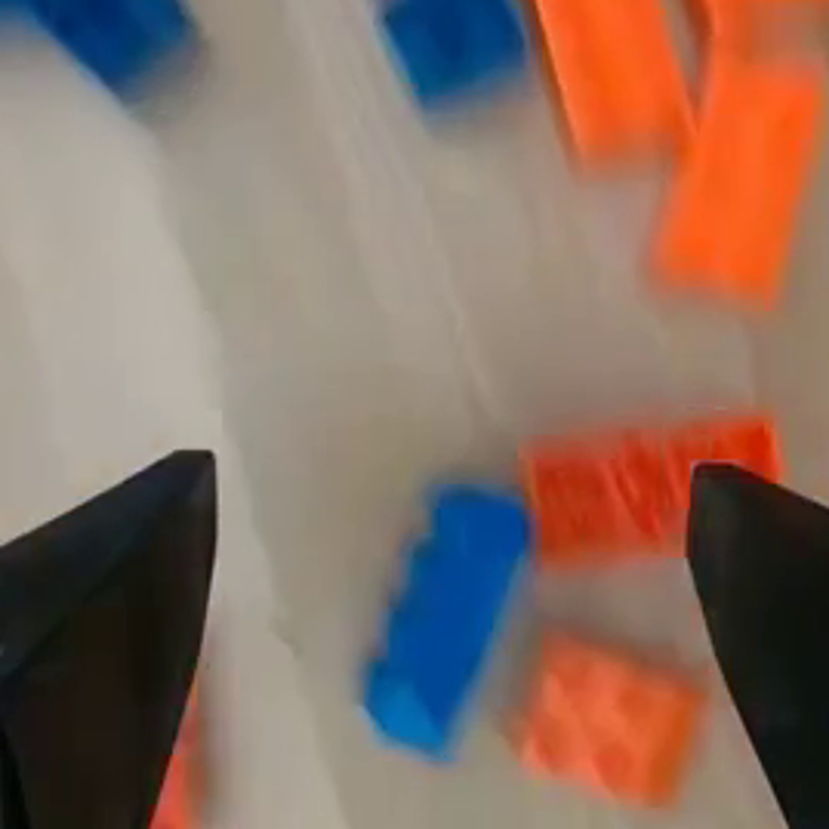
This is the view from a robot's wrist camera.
Q: To crop this photo so the orange block seen at [611, 710] is cut out but the small square blue block seen at [454, 32] stays in, which side should be trimmed: right or left?
A: Right.
Q: In which direction, rightward or leftward from the camera, would a sideways sweep of the small square blue block seen at [454, 32] bring it into contact with the orange block seen at [611, 710]?
A: Rightward.
Q: Picture a shutter sliding down over the image from the top. Which gets covered first: the small square blue block seen at [454, 32] or the orange block seen at [611, 710]?
A: The small square blue block.
Q: Would the orange block seen at [611, 710] have a bigger row number than the small square blue block seen at [454, 32] in an image array where row 0 is the top?
A: Yes.
